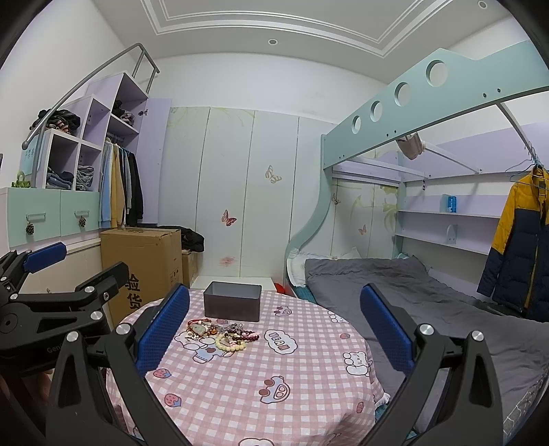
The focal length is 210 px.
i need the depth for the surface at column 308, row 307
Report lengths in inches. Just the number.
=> 22.9
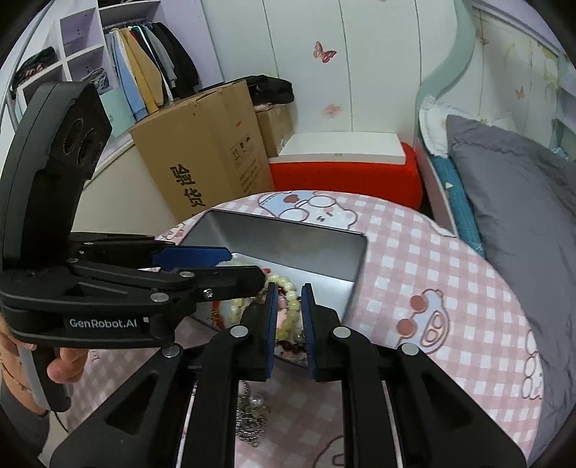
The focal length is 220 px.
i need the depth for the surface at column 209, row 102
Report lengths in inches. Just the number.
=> 23.3
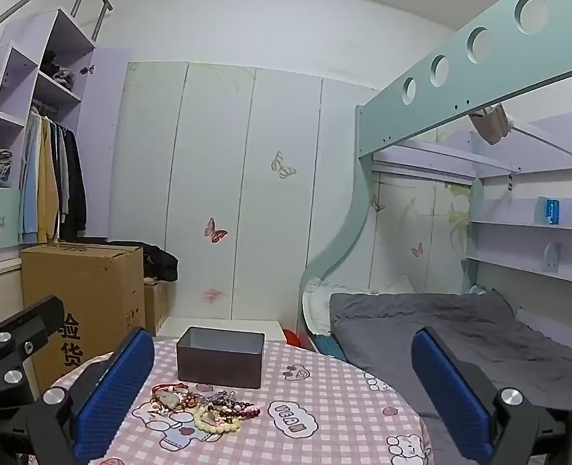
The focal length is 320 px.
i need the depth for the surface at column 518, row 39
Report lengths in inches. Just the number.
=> 21.1
